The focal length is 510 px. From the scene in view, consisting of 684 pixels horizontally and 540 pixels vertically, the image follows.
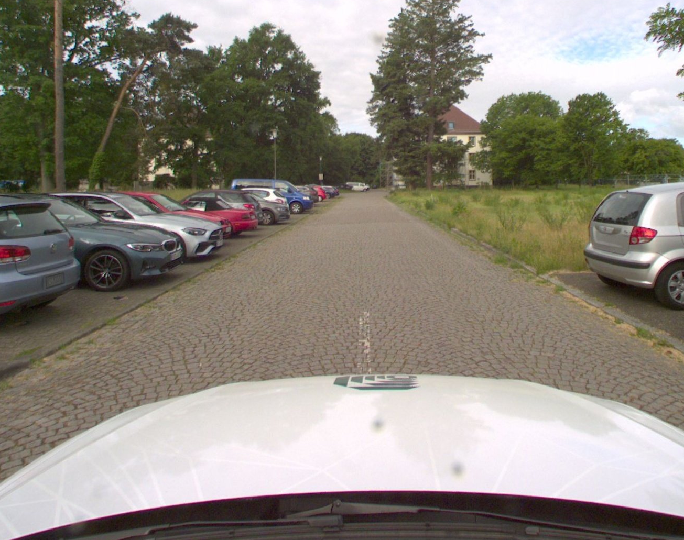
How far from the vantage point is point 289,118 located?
254 feet

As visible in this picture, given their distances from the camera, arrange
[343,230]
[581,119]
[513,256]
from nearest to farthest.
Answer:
[513,256] < [343,230] < [581,119]

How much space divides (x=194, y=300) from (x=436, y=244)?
724cm

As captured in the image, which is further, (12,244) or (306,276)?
(306,276)

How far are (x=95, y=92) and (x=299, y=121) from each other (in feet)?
104

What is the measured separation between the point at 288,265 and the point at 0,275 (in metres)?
5.03

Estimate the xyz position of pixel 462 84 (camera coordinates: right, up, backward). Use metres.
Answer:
(15.67, 23.61, -62.25)

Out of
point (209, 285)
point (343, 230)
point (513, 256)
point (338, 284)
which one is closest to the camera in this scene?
point (338, 284)

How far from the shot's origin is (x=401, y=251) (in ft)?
37.3

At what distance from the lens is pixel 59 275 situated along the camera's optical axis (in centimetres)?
631

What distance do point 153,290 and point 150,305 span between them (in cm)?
100

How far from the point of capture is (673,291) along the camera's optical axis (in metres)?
5.91

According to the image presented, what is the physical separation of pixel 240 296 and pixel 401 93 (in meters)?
61.4

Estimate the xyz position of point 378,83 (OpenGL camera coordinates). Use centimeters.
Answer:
(506, 2521, -6646)

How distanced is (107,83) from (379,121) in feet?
110

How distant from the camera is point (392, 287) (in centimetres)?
747

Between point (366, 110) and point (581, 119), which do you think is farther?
point (366, 110)

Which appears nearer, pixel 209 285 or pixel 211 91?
pixel 209 285

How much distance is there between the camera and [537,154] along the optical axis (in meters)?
72.0

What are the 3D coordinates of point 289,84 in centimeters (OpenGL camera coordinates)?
(-790, 2739, -7318)

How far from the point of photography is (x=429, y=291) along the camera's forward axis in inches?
283

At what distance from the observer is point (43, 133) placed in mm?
48300

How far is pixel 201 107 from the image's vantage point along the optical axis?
2522 inches
